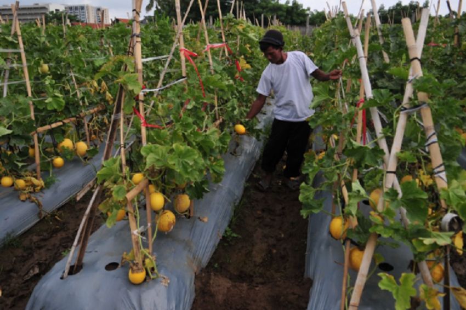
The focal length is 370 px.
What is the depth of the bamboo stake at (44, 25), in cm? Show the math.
Edges: (43, 15), (43, 35)
True size ≈ 27.9 cm
Size in pixels = 35 - 15 = 20 px
Distance = focal length × true size / size in pixels = 370 × 27.9 / 20 = 516.1 cm
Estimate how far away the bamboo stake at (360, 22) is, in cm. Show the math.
Edges: (363, 9), (358, 32)
True size ≈ 16.2 cm
Size in pixels = √((363 - 358)² + (32 - 9)²) = 24 px
Distance = focal length × true size / size in pixels = 370 × 16.2 / 24 = 249.8 cm
